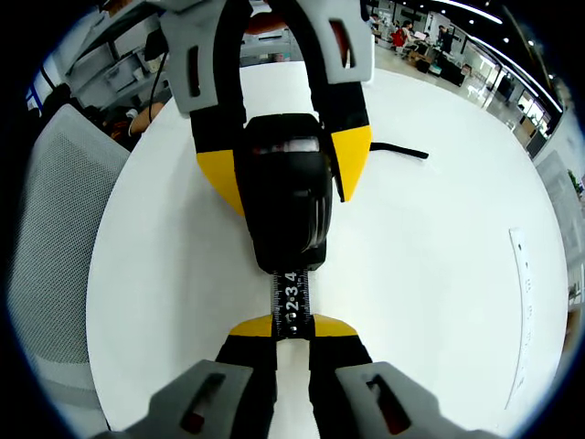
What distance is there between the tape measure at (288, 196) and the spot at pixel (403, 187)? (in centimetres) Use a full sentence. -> Measured point to point, the tape measure at (288, 196) and the spot at pixel (403, 187) are 14.1 centimeters apart.
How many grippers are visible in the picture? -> There are two grippers, one at the top and one at the bottom.
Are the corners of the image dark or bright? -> The corners of the image are dark, with a rounded edge around the view.
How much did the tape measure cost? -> I can't tell what the tape measure cost from the photo.
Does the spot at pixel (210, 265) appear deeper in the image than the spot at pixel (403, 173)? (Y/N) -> N
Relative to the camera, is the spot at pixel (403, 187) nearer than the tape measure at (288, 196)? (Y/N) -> N
